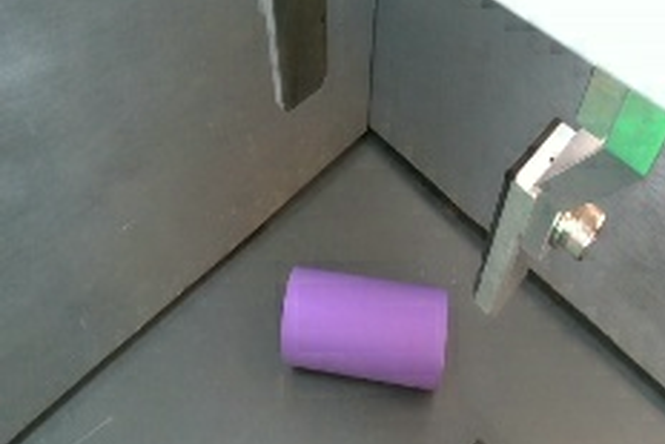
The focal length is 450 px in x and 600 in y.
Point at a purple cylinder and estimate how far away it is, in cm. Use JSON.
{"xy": [333, 322], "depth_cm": 27.3}
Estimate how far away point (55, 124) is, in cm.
28.4
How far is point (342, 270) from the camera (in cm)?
34.8
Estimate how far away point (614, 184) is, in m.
0.098
